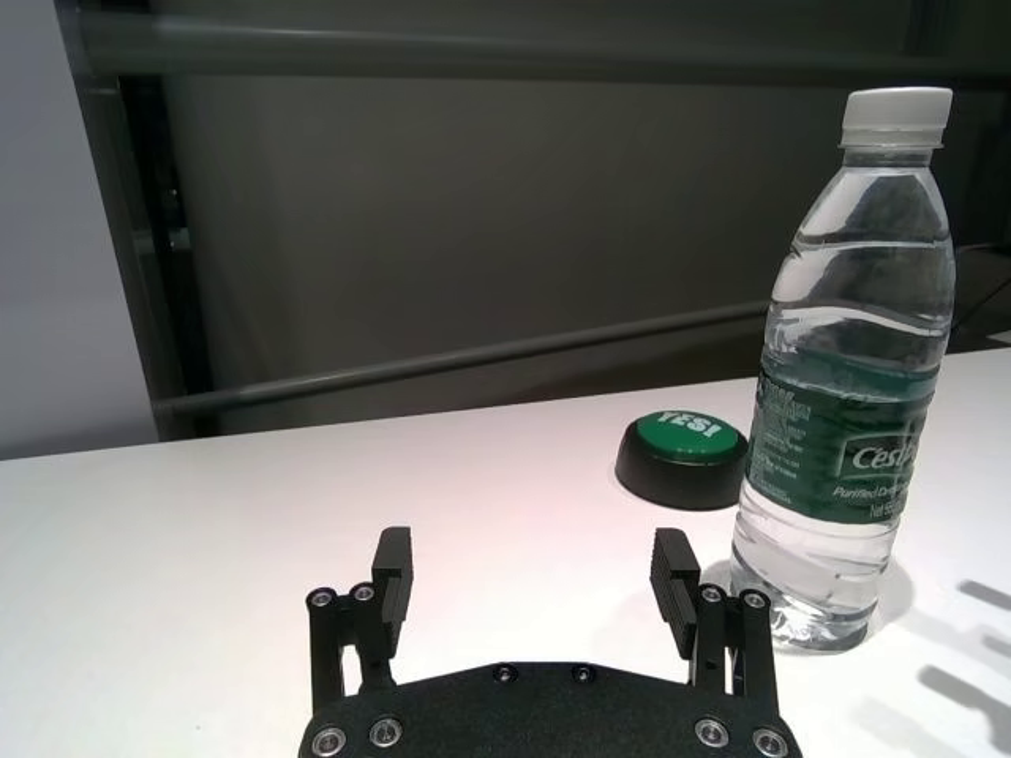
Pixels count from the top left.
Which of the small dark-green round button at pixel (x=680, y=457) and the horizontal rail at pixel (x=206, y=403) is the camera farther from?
The horizontal rail.
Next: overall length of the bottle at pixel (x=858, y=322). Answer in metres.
0.223 m.
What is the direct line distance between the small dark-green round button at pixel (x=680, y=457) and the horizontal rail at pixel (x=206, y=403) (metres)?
0.558 m.
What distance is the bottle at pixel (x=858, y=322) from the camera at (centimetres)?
22.1 cm.
